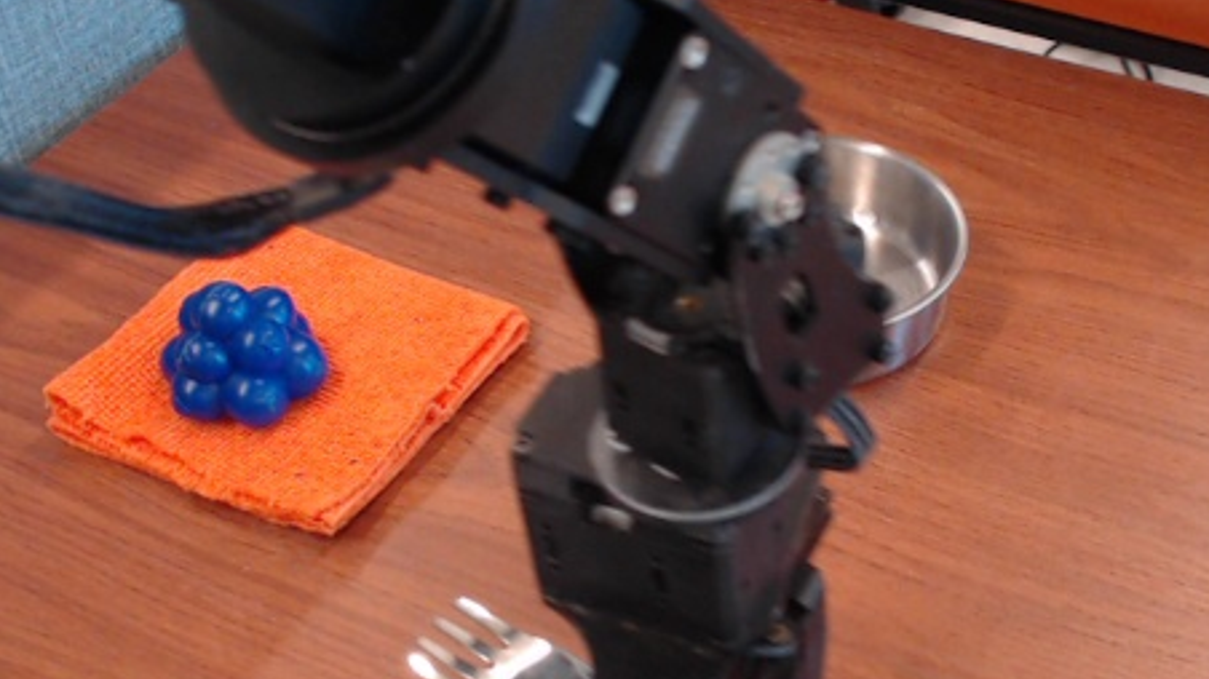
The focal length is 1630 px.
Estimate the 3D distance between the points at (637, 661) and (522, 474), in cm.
4.5
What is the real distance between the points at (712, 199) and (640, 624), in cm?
12.0
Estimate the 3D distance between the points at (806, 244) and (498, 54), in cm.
9.3
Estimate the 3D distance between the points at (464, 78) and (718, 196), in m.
0.066
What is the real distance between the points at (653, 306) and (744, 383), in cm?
2.0
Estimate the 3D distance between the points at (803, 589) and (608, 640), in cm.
4.9
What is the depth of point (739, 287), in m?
0.252
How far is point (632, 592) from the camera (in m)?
0.324
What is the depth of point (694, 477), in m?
0.294
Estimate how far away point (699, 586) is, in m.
0.313
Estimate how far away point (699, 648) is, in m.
0.325
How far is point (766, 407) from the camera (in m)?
0.289
